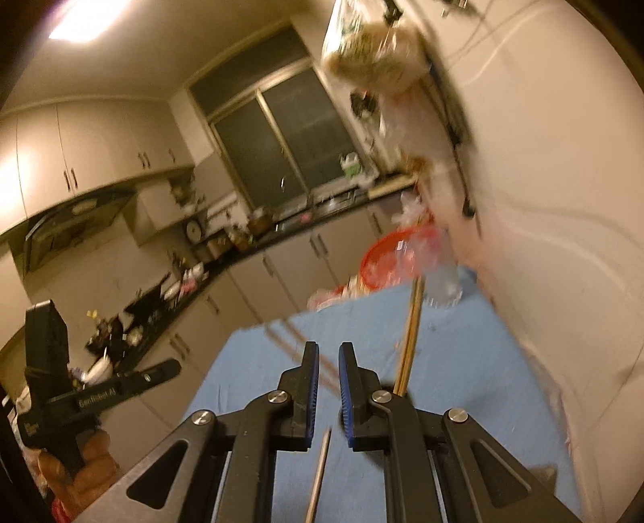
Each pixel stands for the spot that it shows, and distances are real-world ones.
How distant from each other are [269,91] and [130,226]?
62.72 inches

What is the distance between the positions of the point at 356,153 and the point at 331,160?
22.6 centimetres

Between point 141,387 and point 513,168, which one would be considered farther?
point 513,168

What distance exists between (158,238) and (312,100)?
173.7cm

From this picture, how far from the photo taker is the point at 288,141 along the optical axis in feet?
6.000

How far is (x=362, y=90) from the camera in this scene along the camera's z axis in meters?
0.461

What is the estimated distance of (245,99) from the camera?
164.2cm

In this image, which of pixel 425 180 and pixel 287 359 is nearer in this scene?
pixel 287 359

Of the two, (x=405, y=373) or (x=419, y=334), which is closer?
(x=405, y=373)

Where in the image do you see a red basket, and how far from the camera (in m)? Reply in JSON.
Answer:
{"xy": [387, 258], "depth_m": 0.768}

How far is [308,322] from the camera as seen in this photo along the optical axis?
2.044 ft

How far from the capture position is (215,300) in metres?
1.529

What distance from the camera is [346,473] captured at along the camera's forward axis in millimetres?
252

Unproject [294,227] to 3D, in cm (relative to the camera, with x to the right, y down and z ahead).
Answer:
(-20.1, -37.3, 159.1)

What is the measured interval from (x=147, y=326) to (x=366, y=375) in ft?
4.646

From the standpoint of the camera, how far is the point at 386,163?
169.1 cm

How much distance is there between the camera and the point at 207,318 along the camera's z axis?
141.0 cm

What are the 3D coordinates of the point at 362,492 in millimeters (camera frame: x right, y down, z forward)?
(45, 254, 219)
